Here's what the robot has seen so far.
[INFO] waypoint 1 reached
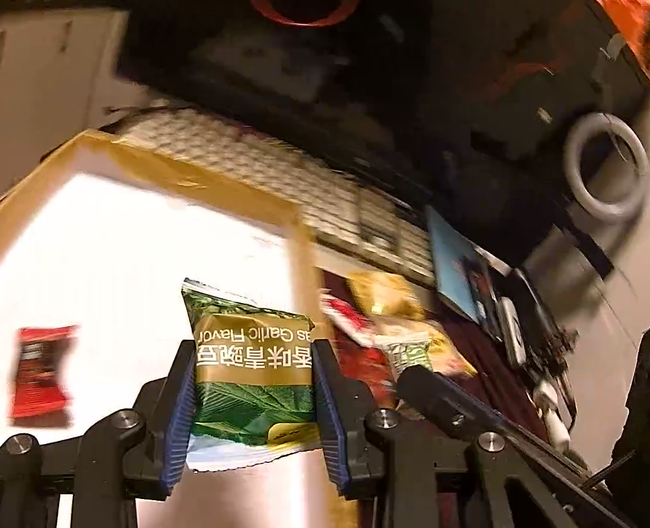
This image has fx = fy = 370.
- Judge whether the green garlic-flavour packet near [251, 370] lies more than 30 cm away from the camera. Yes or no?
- No.
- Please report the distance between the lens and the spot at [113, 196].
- 28.5 cm.
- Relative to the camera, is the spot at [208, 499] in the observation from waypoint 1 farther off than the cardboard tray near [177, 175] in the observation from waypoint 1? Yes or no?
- No.
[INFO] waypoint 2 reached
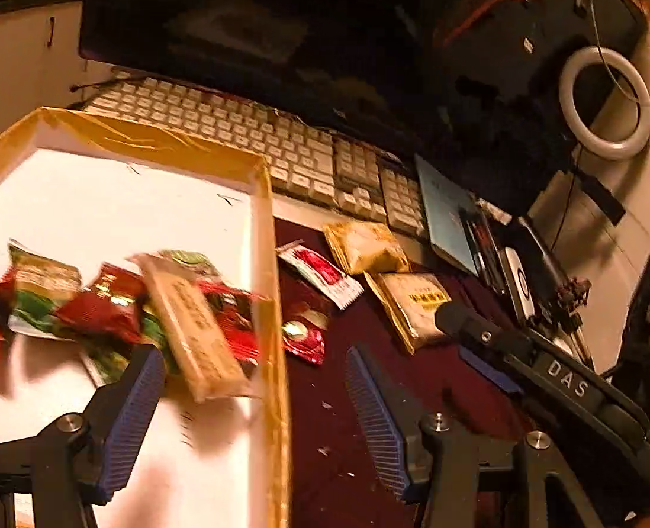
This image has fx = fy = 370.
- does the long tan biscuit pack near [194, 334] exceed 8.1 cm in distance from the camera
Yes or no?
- Yes.
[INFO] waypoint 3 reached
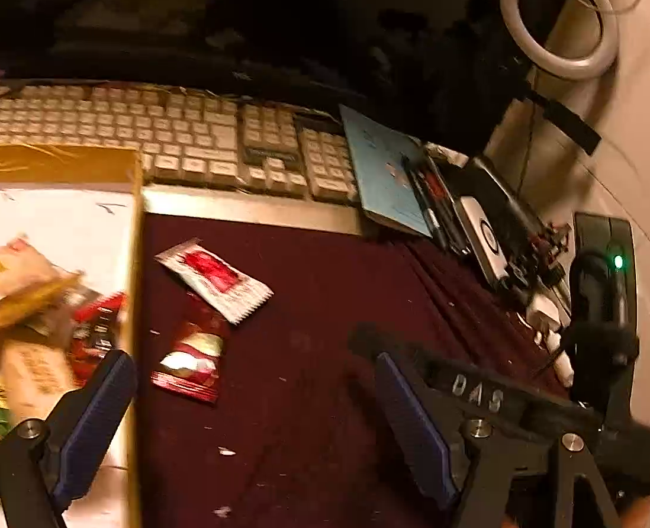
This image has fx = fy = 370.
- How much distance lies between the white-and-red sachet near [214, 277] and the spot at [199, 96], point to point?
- 23.3 cm.
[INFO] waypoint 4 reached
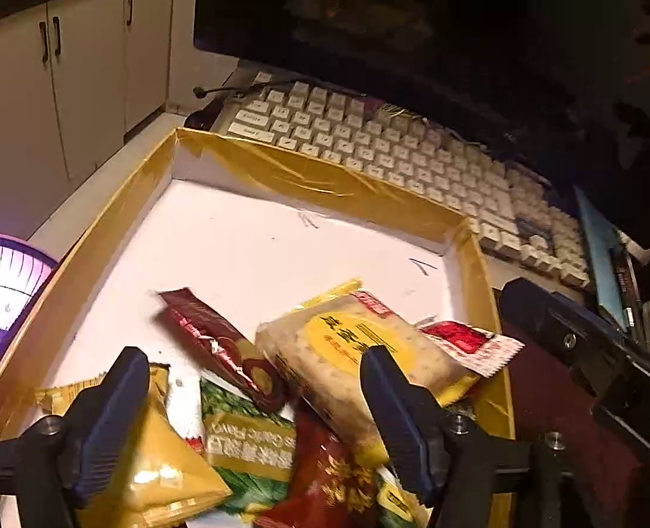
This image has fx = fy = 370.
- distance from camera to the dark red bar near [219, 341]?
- 16.3 cm.
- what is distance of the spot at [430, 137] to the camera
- 34.2 cm.
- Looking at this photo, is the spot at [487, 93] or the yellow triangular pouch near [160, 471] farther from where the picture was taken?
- The spot at [487, 93].
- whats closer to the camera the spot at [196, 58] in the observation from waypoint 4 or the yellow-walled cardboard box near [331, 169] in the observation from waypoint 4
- The yellow-walled cardboard box near [331, 169] in the observation from waypoint 4.
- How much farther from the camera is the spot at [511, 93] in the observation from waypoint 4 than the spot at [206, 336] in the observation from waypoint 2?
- 15.0 cm.
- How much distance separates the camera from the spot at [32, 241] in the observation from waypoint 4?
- 90.1 cm.
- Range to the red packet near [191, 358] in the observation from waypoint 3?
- 18.4 cm.
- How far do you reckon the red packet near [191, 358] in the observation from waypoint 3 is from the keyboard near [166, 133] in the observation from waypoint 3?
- 22.1 cm.
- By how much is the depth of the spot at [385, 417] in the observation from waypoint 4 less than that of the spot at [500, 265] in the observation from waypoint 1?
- 49.9 cm.
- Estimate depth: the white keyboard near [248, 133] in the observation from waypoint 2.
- 38.4 cm.
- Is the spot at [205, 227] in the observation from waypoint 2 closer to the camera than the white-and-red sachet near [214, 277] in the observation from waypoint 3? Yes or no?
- No.
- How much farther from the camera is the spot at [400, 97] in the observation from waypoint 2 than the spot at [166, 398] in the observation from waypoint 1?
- 34.6 cm.
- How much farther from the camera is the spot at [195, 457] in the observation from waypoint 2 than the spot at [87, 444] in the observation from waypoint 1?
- 9.5 cm.
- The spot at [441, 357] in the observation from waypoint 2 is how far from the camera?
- 29.9 cm.
